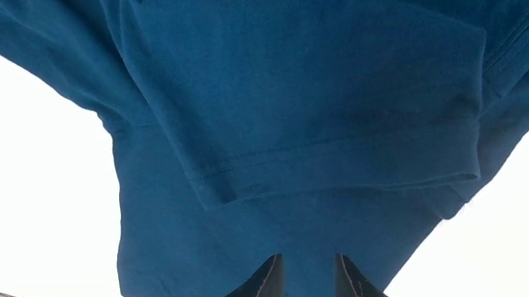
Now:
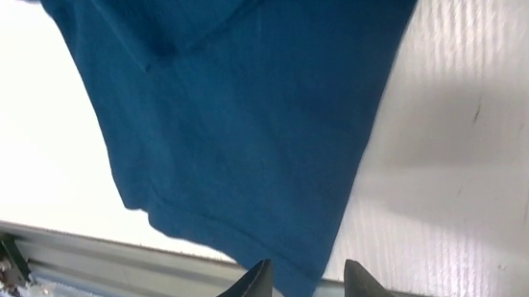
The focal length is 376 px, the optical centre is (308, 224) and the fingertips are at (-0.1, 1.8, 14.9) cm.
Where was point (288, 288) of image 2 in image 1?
out of view
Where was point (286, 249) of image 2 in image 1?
out of view
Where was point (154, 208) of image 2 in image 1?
out of view
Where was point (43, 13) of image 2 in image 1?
[101, 128]
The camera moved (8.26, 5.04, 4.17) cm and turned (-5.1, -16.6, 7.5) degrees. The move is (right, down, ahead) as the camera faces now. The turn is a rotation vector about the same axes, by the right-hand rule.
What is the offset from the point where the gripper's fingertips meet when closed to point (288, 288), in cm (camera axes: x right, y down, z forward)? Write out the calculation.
In image 1: out of view, so can't triangulate
Depth by eye ≈ 22.3 cm
Right of the camera = (x - centre x) * depth / focal length = (288 - 308) * 22.3 / 376 = -1.2 cm
Down from the camera = (y - centre y) * depth / focal length = (288 - 224) * 22.3 / 376 = 3.8 cm
Offset = (right, down, depth) - fingertips = (-1.2, 3.8, 22.3) - (-0.1, 1.8, 14.9) = (-1.1, 2.0, 7.4) cm
Is that point where the fingertips would close? no
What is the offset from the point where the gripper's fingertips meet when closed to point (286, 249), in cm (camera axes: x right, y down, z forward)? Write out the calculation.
In image 1: out of view, so can't triangulate
Depth by eye ≈ 21.3 cm
Right of the camera = (x - centre x) * depth / focal length = (286 - 308) * 21.3 / 376 = -1.2 cm
Down from the camera = (y - centre y) * depth / focal length = (249 - 224) * 21.3 / 376 = 1.4 cm
Offset = (right, down, depth) - fingertips = (-1.2, 1.4, 21.3) - (-0.1, 1.8, 14.9) = (-1.1, -0.4, 6.4) cm
Is that point where the fingertips would close? no
